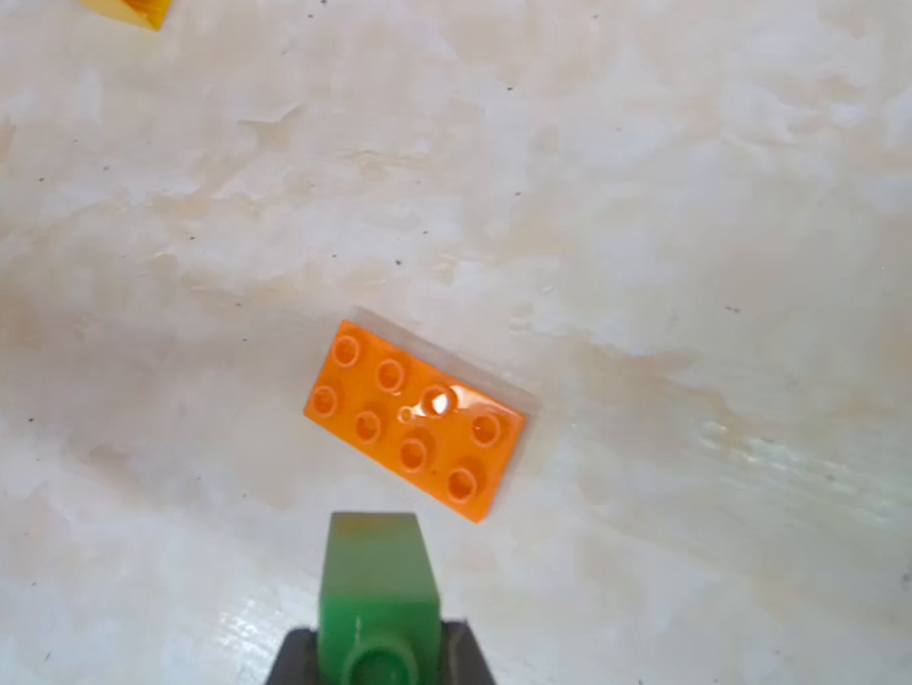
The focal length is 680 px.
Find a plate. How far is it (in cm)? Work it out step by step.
Location: (416, 420)
Endpoints: (320, 371), (504, 471)
Size in pixels = sqrt((504 - 320)^2 + (471 - 371)^2) = 209 px
True size ≈ 6.3 cm
Depth = focal length * true size / size in pixels = 680 * 6.3 / 209 = 20.5 cm
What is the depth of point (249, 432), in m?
0.234
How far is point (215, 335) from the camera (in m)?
0.245
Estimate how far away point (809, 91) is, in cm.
19.0
